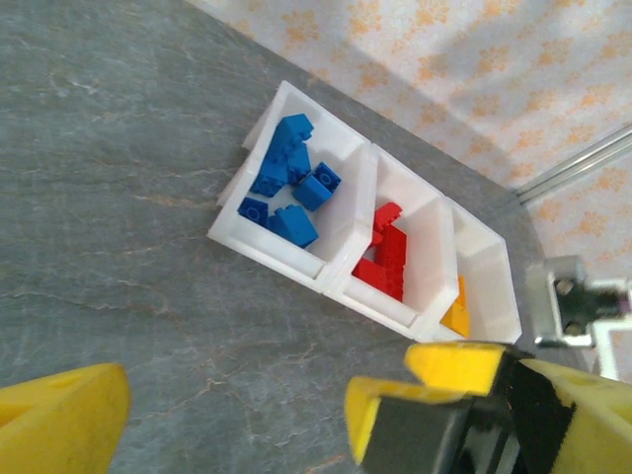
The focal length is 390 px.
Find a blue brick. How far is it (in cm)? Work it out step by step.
Pixel: (290, 222)
Endpoints: (275, 212), (317, 236)
Apparent size = √((317 - 275)² + (236 - 212)²) = 48 px
Real size ≈ 4.8 cm
Distance from the camera = focal length · real size / apparent size = 390 · 4.8 / 48 = 39.0 cm
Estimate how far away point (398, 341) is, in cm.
43.6
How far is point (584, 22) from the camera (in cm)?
56.6
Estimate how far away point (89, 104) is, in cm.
34.7
